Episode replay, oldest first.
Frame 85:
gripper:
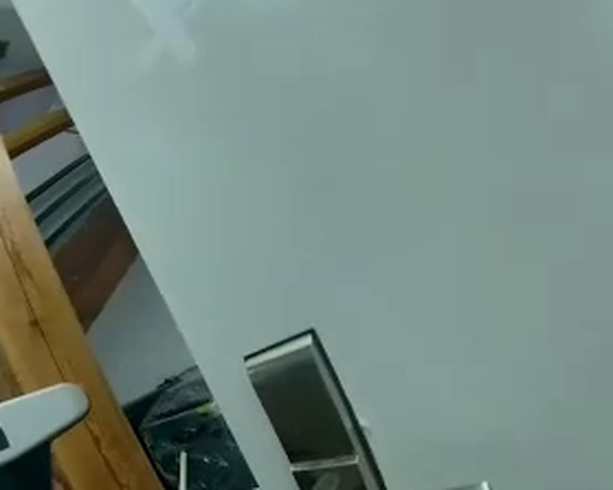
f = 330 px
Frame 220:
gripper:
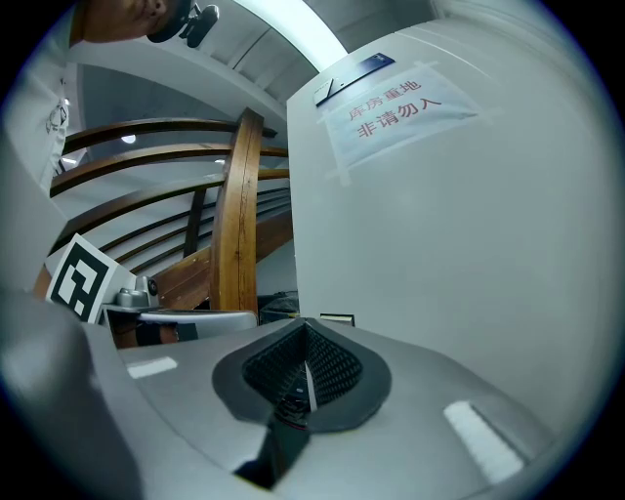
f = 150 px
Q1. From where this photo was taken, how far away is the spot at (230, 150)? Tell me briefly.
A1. Approximately 64.8 cm.

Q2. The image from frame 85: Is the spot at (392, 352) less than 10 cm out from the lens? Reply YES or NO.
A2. NO.

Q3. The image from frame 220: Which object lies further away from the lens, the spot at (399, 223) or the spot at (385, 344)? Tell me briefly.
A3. The spot at (399, 223), by depth.

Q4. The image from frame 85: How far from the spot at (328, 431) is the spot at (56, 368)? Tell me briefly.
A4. Roughly 45.7 cm in a straight line.

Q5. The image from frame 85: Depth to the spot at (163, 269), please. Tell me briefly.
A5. About 30.4 cm from the camera.

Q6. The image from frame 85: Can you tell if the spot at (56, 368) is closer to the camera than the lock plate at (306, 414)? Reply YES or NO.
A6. NO.

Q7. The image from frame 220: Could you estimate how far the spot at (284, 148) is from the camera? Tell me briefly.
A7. Roughly 114.3 cm from the viewpoint.

